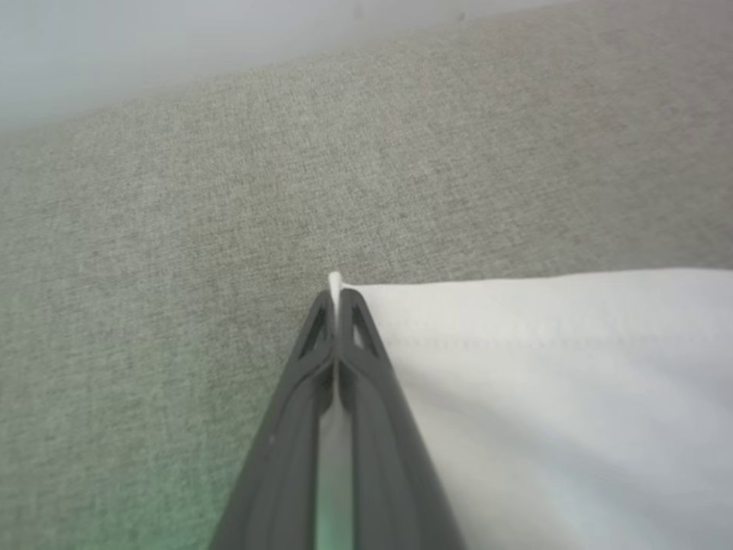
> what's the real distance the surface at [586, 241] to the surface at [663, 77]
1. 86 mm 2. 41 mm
1
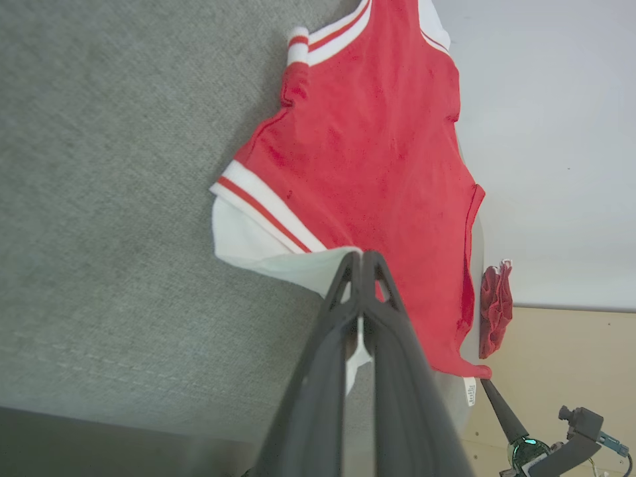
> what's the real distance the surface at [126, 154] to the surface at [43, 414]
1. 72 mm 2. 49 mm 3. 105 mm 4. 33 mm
3
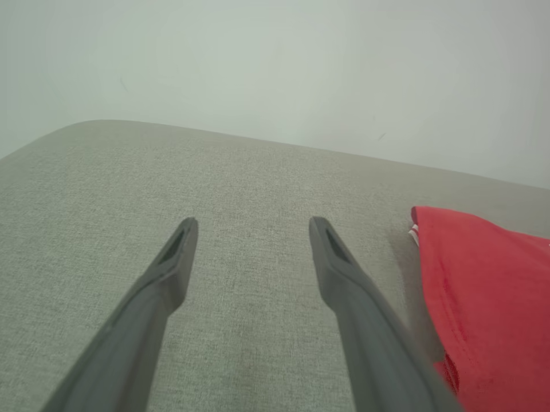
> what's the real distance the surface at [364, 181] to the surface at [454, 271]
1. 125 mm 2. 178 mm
2
